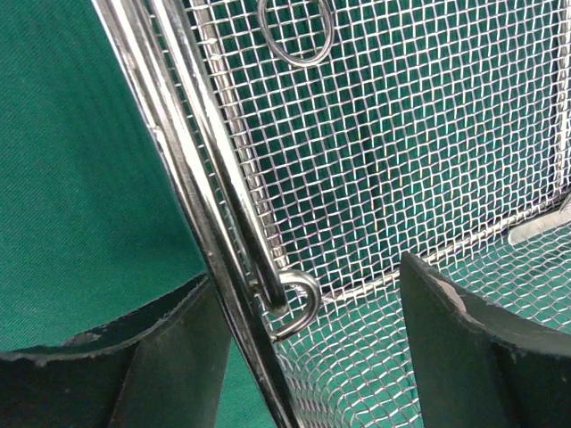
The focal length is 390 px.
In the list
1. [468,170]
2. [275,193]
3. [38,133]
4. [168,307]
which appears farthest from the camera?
[468,170]

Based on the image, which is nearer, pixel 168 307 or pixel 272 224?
pixel 168 307

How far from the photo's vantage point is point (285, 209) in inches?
5.87

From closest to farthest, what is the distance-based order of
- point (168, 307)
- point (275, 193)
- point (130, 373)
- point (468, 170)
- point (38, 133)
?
point (130, 373)
point (168, 307)
point (38, 133)
point (275, 193)
point (468, 170)

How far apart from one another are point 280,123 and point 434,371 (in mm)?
94

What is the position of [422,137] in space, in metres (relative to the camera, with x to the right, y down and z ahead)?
(0.059, -0.033, 0.162)

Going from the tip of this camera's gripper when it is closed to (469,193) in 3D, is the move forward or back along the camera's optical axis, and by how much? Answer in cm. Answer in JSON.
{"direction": "forward", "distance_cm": 2.9}

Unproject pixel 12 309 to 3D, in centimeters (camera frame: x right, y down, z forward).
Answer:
(-8.9, 3.1, 13.5)

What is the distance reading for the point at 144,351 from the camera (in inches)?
2.84

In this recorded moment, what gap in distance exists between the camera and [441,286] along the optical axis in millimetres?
104

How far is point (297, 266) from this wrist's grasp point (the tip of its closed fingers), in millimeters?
14

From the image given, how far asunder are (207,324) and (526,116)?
0.170 metres

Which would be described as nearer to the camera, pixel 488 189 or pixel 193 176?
pixel 193 176

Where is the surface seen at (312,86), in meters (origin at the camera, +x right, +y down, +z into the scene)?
(0.010, -0.046, 0.139)

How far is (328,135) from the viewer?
0.477 ft

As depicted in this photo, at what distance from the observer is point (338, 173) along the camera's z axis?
15.2cm

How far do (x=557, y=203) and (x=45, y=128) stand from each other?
23.7cm

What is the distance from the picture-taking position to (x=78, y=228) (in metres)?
0.133

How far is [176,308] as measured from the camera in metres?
0.095

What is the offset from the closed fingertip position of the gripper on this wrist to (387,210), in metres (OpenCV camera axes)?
(0.033, -0.020, 0.020)

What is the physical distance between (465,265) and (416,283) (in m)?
0.086

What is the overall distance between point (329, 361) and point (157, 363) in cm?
10.0

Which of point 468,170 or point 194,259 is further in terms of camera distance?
point 468,170

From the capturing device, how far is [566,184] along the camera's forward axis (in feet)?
0.648

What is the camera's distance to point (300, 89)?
0.138 meters

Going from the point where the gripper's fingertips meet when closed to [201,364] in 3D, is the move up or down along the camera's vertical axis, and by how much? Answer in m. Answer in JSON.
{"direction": "down", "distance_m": 0.021}

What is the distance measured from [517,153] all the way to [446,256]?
61 mm
